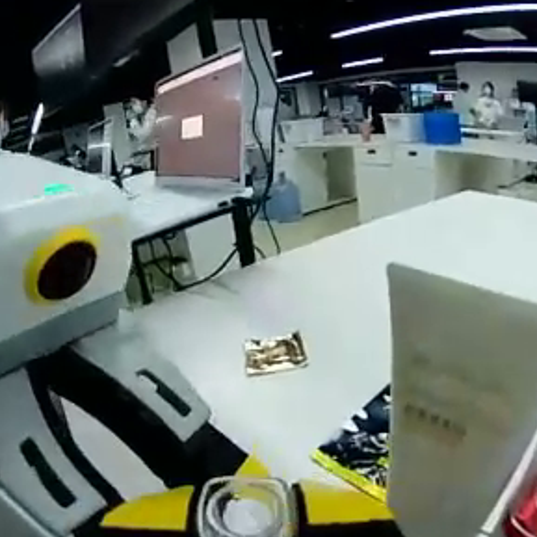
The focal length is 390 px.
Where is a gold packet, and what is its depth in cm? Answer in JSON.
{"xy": [283, 352], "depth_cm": 41.6}
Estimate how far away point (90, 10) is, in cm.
62.3
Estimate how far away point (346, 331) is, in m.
0.430
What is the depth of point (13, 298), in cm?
9.9
